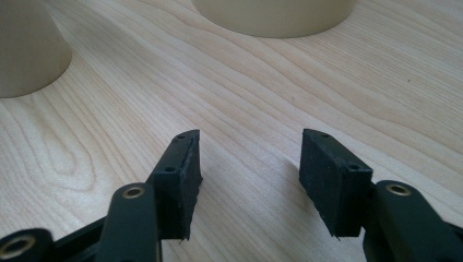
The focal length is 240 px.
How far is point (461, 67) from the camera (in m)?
0.145
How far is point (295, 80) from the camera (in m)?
0.139
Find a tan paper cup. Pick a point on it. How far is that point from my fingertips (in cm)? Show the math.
Where the fingertips would meet: pixel (249, 144), depth ≈ 11.2 cm
Tan paper cup: pixel (268, 19), depth ≈ 14.8 cm
Ahead = object depth - fingertip depth = 14.8 - 11.2 = 3.6 cm
Right of the fingertips ≈ 1.4 cm
Down from the fingertips ≈ -7.6 cm
Total distance = √(ahead² + right² + down²) = √(3.6² + 1.4² + (-7.6)²) = 8.5 cm
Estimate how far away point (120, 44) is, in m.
0.157
